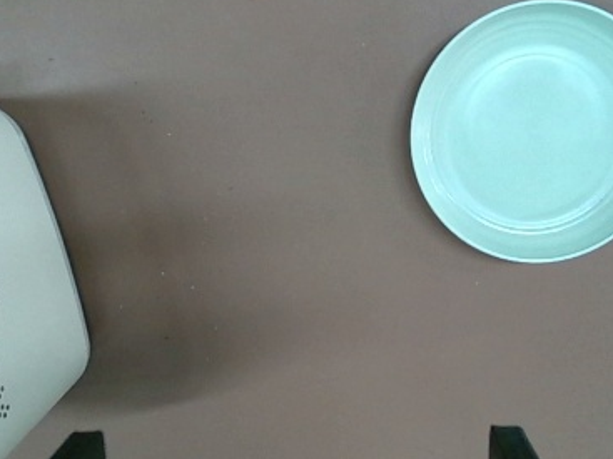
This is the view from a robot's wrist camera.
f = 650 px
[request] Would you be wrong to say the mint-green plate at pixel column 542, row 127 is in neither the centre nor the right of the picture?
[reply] Yes
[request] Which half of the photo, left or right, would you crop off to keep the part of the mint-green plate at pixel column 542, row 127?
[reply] Left
